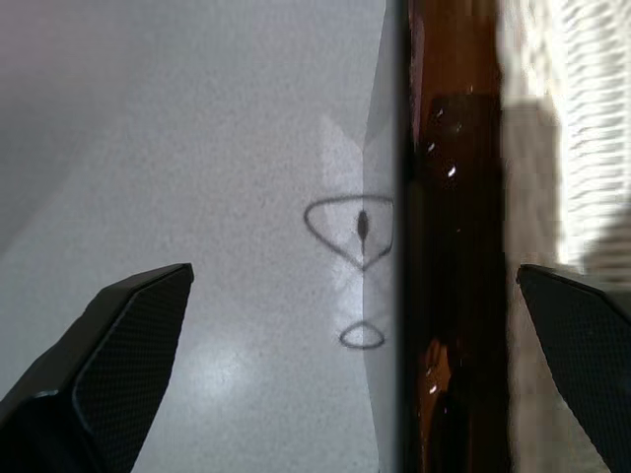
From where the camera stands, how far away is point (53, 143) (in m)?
0.668

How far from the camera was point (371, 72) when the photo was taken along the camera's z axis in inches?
19.98

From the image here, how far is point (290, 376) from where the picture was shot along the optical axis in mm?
551

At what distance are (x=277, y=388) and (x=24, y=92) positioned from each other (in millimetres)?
689

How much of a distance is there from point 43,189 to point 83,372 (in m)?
0.753

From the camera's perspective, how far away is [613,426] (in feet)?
0.242

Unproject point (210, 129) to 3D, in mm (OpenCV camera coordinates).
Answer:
(-152, -164, 577)

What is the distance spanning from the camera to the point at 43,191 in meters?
0.669

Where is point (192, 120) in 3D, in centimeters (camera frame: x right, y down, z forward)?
(-18.2, -18.1, 58.7)

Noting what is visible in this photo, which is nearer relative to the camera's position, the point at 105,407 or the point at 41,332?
the point at 105,407

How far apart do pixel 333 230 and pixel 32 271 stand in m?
0.538

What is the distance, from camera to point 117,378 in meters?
0.073

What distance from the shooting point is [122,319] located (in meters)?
0.076

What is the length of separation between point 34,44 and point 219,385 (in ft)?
2.251

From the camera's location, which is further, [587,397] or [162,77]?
[162,77]

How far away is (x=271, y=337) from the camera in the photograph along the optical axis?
0.558 meters

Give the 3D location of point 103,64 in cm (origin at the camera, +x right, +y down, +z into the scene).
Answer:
(-35.1, -29.4, 64.3)

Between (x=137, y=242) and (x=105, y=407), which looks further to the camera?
(x=137, y=242)

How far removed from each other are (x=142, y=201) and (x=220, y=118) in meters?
0.181

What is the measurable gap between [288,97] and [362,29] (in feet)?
0.433

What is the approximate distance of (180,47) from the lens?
59.8cm
